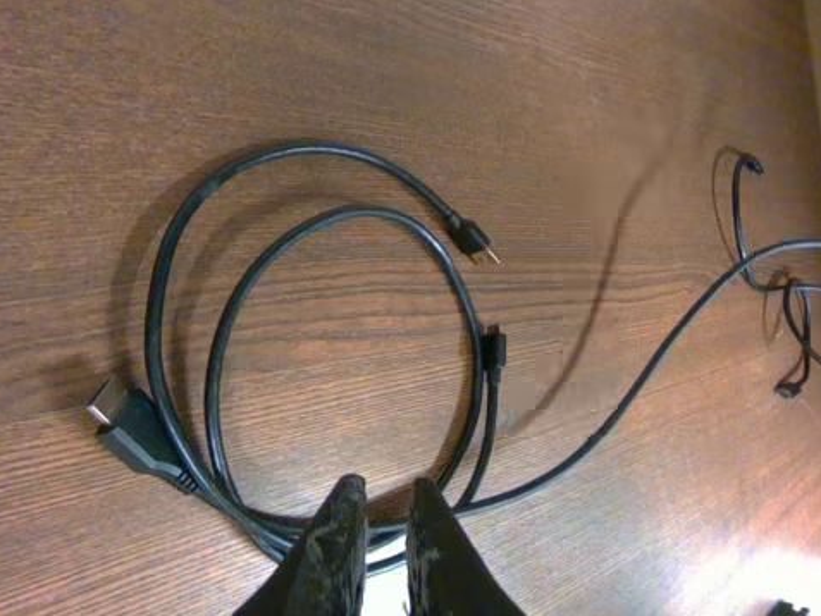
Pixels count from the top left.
(1) Tell me the gap between the fingertips and the small plug located at (482, 252). No need to be exact.
Solution: About 239 millimeters
(2) Sideways distance, fingertips to the flat plug located at (123, 418)? No need to be exact.
Solution: 93 millimeters left
(3) how far till the fingertips are even with the flat plug located at (123, 418)
No need to be exact.
Solution: About 82 millimeters
